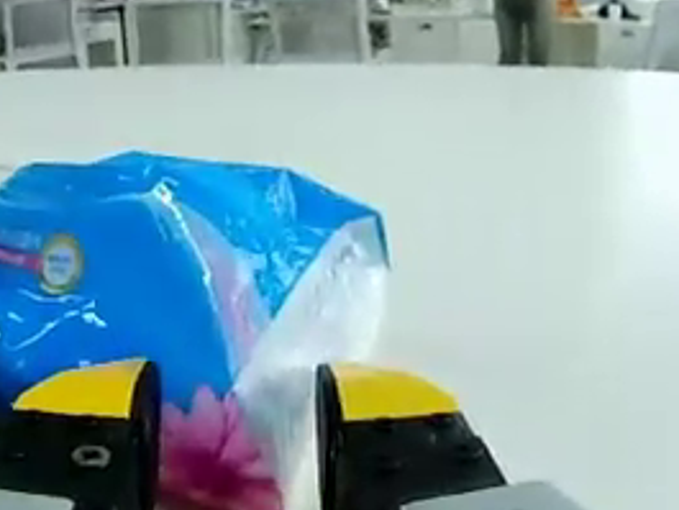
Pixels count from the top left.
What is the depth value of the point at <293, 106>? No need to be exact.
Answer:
59 centimetres.
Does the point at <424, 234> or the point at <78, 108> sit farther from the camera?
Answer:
The point at <78, 108>.
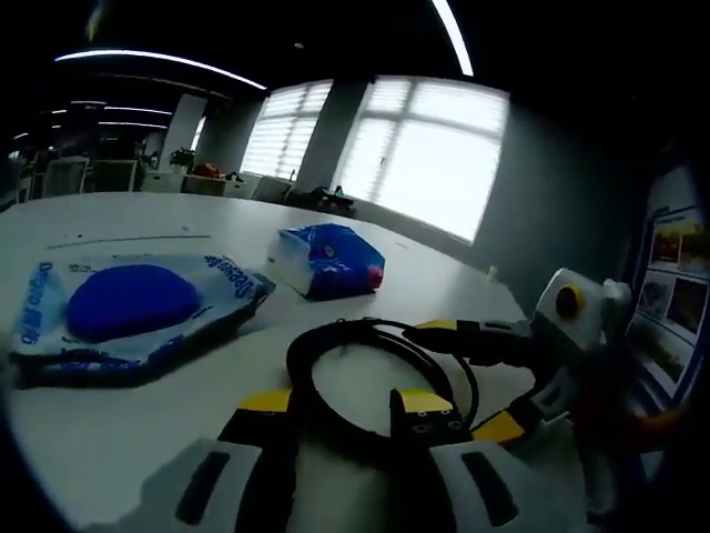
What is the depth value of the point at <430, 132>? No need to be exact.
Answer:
204 centimetres.
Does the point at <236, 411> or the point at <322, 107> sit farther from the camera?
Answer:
The point at <322, 107>.
